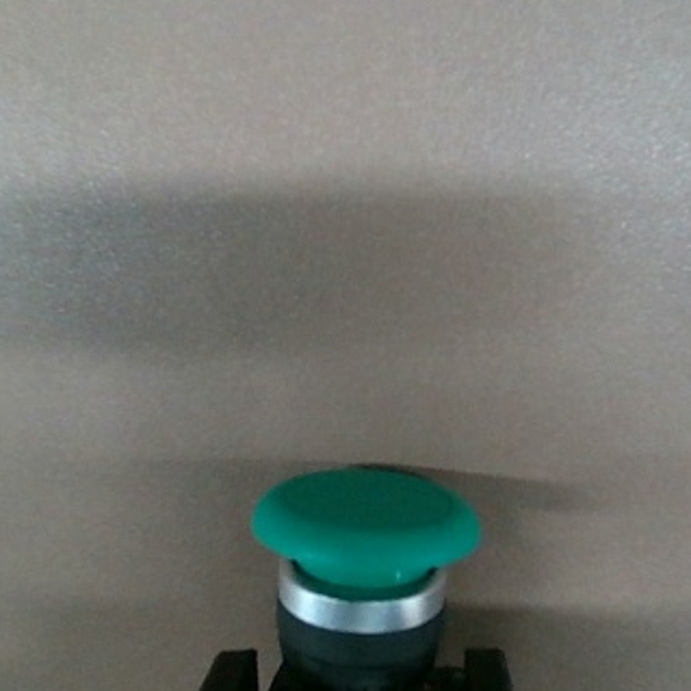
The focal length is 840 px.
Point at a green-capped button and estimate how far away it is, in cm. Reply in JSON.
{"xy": [362, 527], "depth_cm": 13.9}
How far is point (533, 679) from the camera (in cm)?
16.8
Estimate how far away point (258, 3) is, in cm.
14.7
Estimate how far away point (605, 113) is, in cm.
14.5
